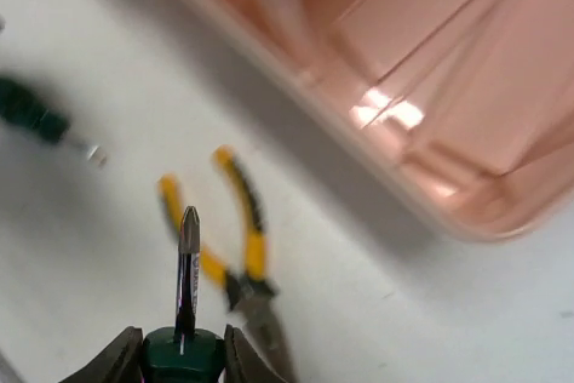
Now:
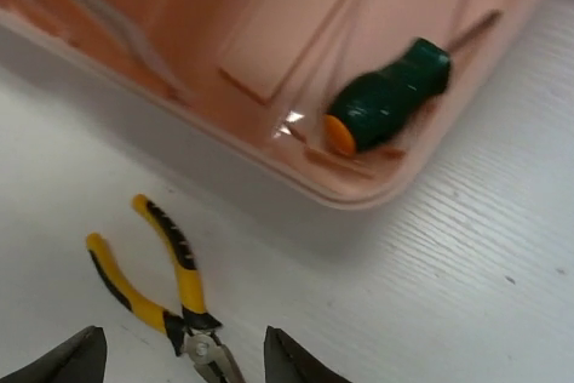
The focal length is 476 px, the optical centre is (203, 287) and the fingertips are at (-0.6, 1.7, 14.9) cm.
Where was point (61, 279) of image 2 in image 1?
[124, 211]
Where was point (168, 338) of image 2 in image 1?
[227, 293]
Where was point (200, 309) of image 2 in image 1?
[261, 275]
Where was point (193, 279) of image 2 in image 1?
[260, 244]
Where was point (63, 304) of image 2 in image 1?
[122, 237]
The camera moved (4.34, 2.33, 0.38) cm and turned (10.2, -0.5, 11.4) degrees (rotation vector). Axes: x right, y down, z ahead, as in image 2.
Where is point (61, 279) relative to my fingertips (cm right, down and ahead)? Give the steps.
Match in image 1: (124, 211)
Lens distortion: small
With the camera's turn undone = (124, 211) rotated by (-10.2, 0.5, -11.4) degrees = (124, 312)
Parallax in x = 124 - 61 = 63 px
Pixels from centre = 124 - 203 = -79 px
Depth = (focal length * move right - pixels from centre * move ahead) / parallax = (476 * 4.34 - (-79) * 0.38) / 63 = (2065.84 - (-30.02)) / 63 = 2095.86 / 63 = 33.3 cm
Right of the camera = (x - centre x) * depth / focal length = (61 - 203) * 33.3 / 476 = -9.9 cm
Down from the camera = (y - centre y) * depth / focal length = (279 - 287) * 33.3 / 476 = -0.6 cm
Offset = (right, down, depth) - fingertips = (-9.9, -0.6, 33.3) - (-0.6, 1.7, 14.9) = (-9.3, -2.3, 18.4) cm
Between the fingers? no
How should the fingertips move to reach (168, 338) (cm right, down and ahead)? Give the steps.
Match in image 1: (227, 293)
Lens distortion: small
With the camera's turn undone = (227, 293) rotated by (-10.2, 0.5, -11.4) degrees = (241, 373)
Parallax in x = 241 - 168 = 73 px
Pixels from centre = 241 - 203 = 38 px
Depth = (focal length * move right - pixels from centre * move ahead) / parallax = (476 * 4.34 - 38 * 0.38) / 73 = (2065.84 - 14.44) / 73 = 2051.4 / 73 = 28.1 cm
Right of the camera = (x - centre x) * depth / focal length = (168 - 203) * 28.1 / 476 = -2.1 cm
Down from the camera = (y - centre y) * depth / focal length = (338 - 287) * 28.1 / 476 = 3.0 cm
Offset = (right, down, depth) - fingertips = (-2.1, 3.0, 28.1) - (-0.6, 1.7, 14.9) = (-1.5, 1.3, 13.2) cm
Between the fingers? no
